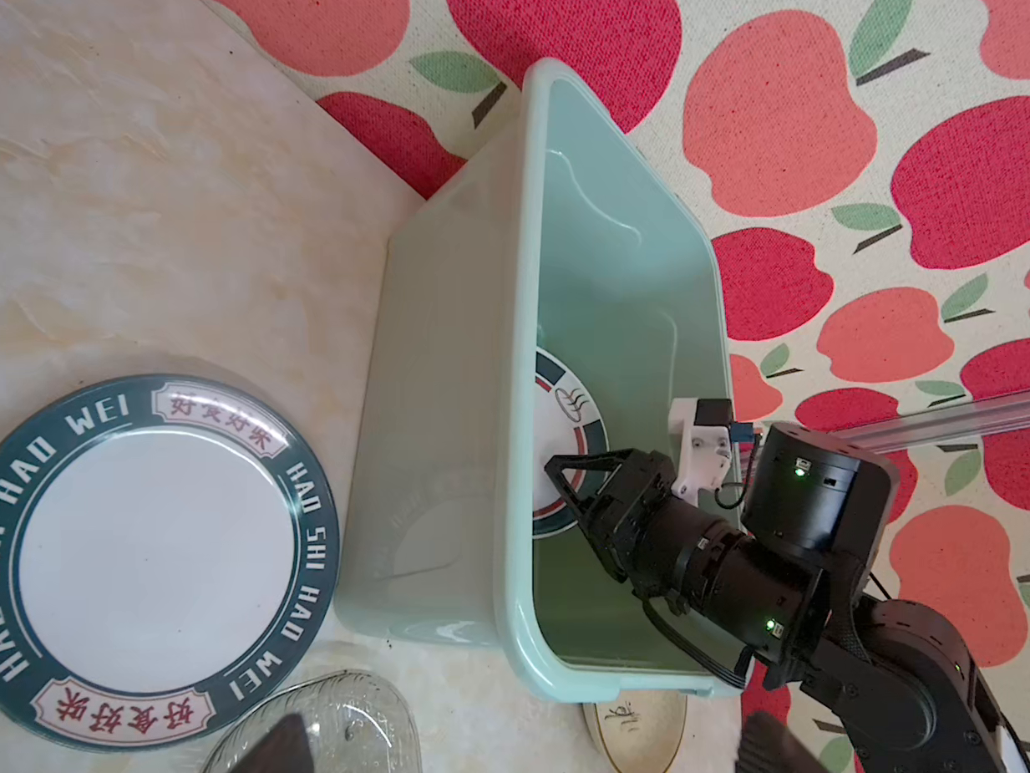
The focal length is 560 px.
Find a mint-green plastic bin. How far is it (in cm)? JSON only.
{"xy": [565, 231], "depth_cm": 48.4}
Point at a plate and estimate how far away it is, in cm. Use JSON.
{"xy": [142, 548], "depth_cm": 30.1}
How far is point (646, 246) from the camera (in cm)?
50.5
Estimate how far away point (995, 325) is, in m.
0.64
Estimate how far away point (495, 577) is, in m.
0.24
